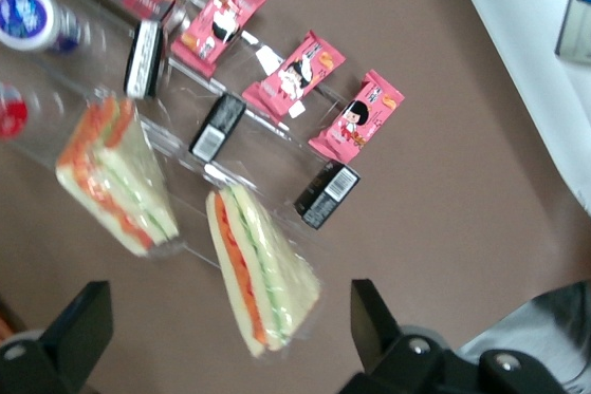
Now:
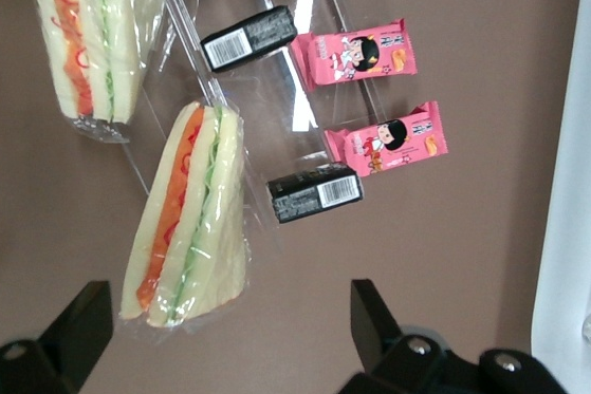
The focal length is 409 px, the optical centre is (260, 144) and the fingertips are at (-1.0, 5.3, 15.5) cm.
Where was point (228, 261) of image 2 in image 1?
[296, 281]
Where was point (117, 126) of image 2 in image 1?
[174, 240]
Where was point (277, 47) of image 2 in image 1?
[239, 119]
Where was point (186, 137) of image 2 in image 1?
[220, 220]
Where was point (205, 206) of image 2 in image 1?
[260, 258]
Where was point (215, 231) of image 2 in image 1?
[275, 270]
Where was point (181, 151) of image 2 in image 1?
[223, 231]
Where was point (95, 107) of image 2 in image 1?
[153, 238]
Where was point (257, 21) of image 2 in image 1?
[215, 113]
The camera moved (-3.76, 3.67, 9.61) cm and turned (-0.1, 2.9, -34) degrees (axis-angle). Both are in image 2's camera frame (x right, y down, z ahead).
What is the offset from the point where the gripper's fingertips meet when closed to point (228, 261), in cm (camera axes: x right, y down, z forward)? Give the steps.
Match in image 1: (296, 281)
Lens distortion: small
Without the rotation = (296, 281) rotated by (0.1, -2.9, 34) degrees = (194, 271)
Disparity in x = 194 − 228 = -34 px
Pixels from centre = 194 − 260 = -66 px
Depth = (focal length × move right − pixels from centre × move ahead) / disparity = (409 × (-3.76) − (-66) × 9.61) / (-34) = (-1537.84 − (-634.26)) / (-34) = -903.58 / (-34) = 26.6 cm
Right of the camera = (x − centre x) × depth / focal length = (228 − 260) × 26.6 / 409 = -2.1 cm
Down from the camera = (y − centre y) × depth / focal length = (261 − 144) × 26.6 / 409 = 7.6 cm
Offset = (right, down, depth) − fingertips = (-2.1, 7.6, 26.6) − (-1.0, 5.3, 15.5) = (-1.1, 2.3, 11.1) cm
Would closing now pinch that exact spot? no
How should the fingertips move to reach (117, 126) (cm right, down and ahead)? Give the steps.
Match in image 1: (174, 240)
Lens distortion: small
Without the rotation = (174, 240) rotated by (0.1, -2.9, 34) degrees = (114, 169)
Disparity in y = 169 − 126 = 43 px
Pixels from centre = 169 − 144 = 25 px
Depth = (focal length × move down − pixels from centre × move ahead) / disparity = (409 × 3.67 − 25 × 9.61) / 43 = (1501.03 − 240.25) / 43 = 1260.78 / 43 = 29.3 cm
Right of the camera = (x − centre x) × depth / focal length = (117 − 260) × 29.3 / 409 = -10.2 cm
Down from the camera = (y − centre y) × depth / focal length = (126 − 144) × 29.3 / 409 = -1.3 cm
Offset = (right, down, depth) − fingertips = (-10.2, -1.3, 29.3) − (-1.0, 5.3, 15.5) = (-9.2, -6.6, 13.8) cm
Would closing now pinch that exact spot? no
